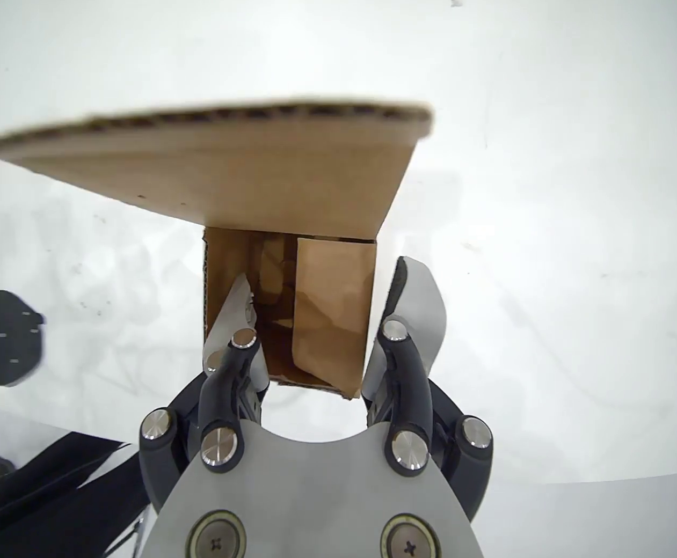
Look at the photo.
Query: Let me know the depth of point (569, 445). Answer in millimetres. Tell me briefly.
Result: Approximately 201mm.
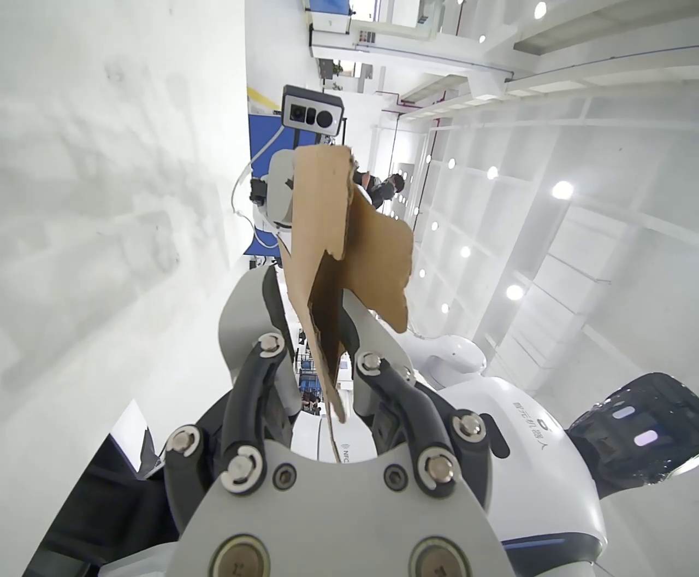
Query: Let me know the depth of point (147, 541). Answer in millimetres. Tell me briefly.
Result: Approximately 488mm.
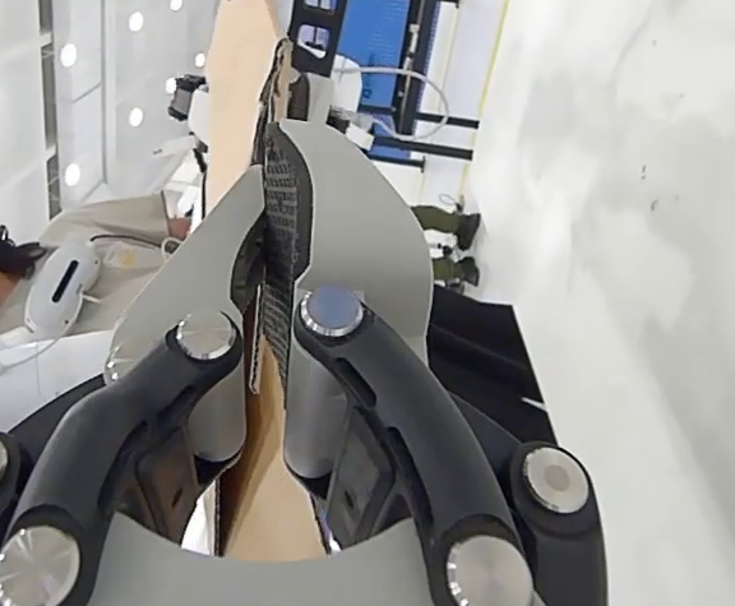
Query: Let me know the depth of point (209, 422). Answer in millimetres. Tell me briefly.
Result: Approximately 90mm.
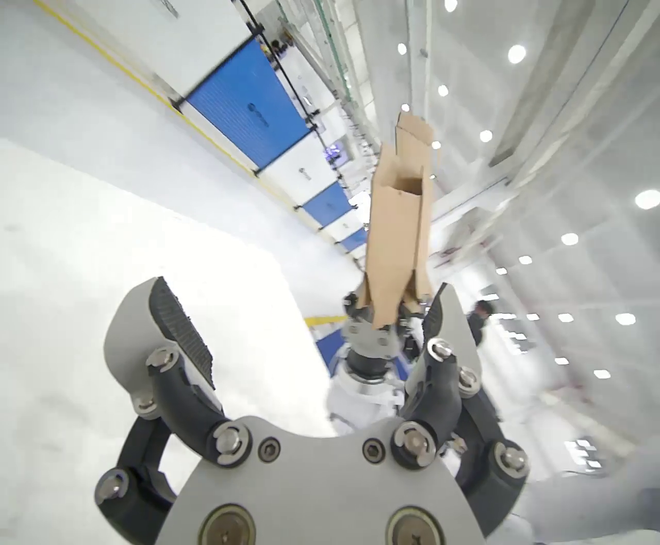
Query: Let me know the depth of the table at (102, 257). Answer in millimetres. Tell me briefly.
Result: Approximately 301mm.
